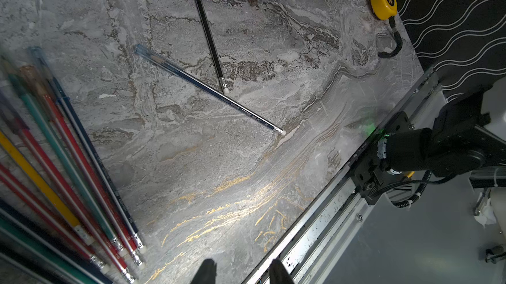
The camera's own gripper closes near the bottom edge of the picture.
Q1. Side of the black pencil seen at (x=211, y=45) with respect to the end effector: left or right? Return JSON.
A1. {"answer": "left"}

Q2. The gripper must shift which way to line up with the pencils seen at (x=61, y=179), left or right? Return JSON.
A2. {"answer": "left"}

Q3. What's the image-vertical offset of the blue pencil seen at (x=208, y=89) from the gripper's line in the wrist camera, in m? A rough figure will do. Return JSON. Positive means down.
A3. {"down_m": -0.06}

